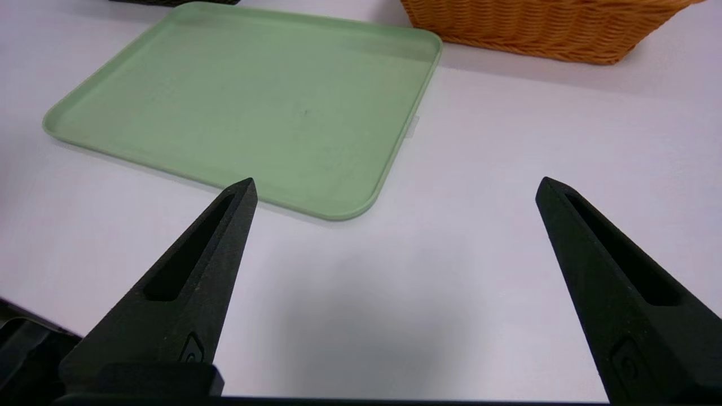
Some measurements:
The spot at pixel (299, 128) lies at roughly 35.4 cm from the camera.
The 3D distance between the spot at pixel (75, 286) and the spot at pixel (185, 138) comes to 15.8 cm.
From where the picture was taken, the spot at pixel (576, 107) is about 34.1 cm away.
